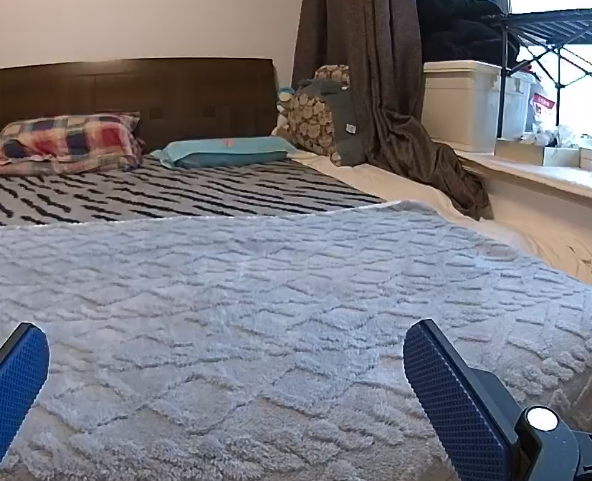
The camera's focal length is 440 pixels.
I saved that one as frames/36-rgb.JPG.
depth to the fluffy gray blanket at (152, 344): 0.4 metres.
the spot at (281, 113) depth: 2.1 metres.
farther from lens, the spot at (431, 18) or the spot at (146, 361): The spot at (431, 18).
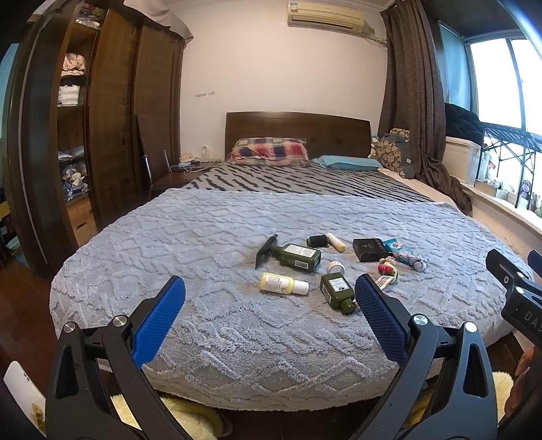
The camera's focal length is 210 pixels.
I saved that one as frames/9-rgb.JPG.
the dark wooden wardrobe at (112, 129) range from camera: 1.0 metres.
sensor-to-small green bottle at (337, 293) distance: 0.3 metres.
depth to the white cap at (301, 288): 0.3 metres.
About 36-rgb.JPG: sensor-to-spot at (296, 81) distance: 2.2 metres.
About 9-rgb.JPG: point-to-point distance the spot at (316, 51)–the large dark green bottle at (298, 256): 2.2 metres.
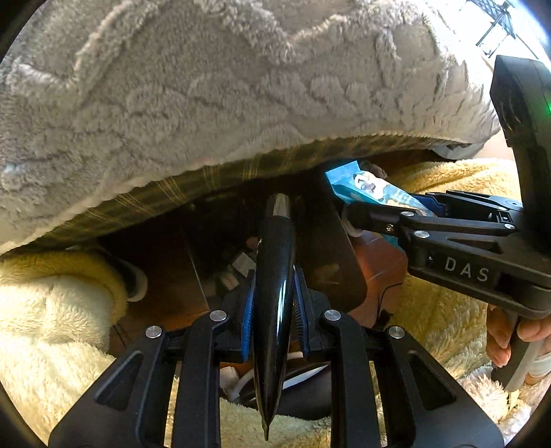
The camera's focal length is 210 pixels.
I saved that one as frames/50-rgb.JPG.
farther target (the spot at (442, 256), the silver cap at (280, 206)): The silver cap at (280, 206).
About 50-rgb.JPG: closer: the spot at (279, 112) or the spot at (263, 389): The spot at (263, 389).
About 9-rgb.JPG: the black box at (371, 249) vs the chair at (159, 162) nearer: The black box.
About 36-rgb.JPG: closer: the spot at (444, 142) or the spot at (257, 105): The spot at (444, 142).
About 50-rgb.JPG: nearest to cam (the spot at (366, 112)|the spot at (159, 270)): The spot at (366, 112).
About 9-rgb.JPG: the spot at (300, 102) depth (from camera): 1.8 metres.
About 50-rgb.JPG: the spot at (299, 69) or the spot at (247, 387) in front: The spot at (299, 69).
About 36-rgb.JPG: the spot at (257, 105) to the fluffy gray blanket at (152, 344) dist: 1.8 metres.
